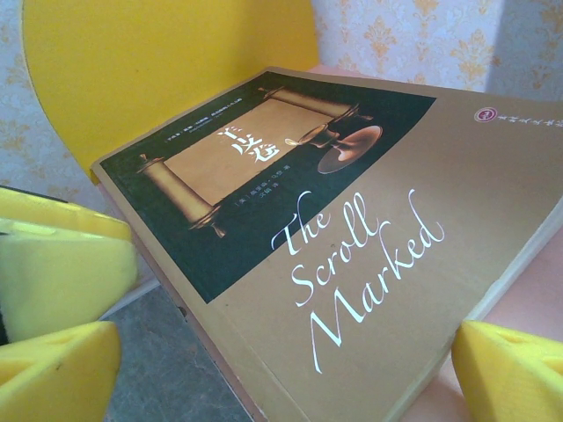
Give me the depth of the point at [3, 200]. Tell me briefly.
8.3 cm, roughly.
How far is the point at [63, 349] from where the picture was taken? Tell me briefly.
The camera is 7.3 cm from the point at [63, 349].
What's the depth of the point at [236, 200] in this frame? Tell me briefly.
It's roughly 15.4 cm from the lens.
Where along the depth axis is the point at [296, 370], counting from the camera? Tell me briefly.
About 9.5 cm.
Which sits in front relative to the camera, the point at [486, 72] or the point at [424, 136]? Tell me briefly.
The point at [424, 136] is the nearer one.
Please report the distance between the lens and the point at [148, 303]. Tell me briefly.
Depth: 64.9 cm.
